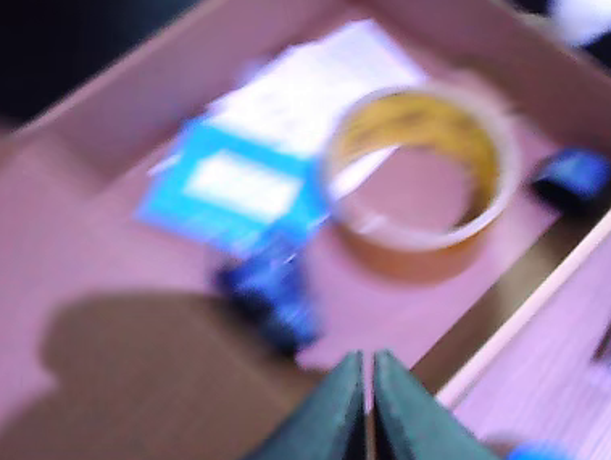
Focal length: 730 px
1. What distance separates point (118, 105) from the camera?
13.2 in.
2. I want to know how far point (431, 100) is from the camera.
Around 13.4 in.
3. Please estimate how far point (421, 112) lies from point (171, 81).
Roughly 4.8 in in a straight line.
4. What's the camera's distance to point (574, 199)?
The depth is 13.6 in.
